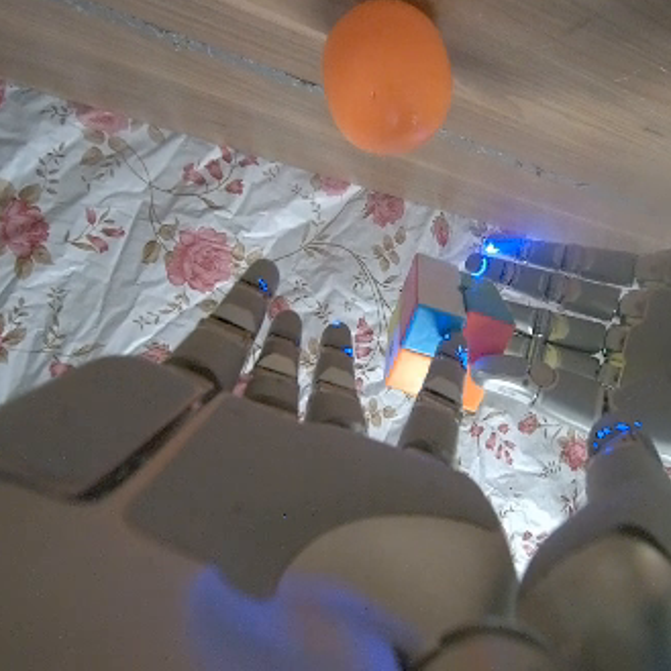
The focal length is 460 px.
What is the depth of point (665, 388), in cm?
19.3
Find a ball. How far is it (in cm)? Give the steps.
Position in the image: (386, 76)
Endpoints: (323, 77), (451, 77)
Apparent size = 451 - 323 = 128 px
Actual size: about 7.0 cm
Depth = focal length * actual size / apparent size = 460 * 7.0 / 128 = 25.2 cm
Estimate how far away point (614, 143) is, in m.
0.38
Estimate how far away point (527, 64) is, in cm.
29.1
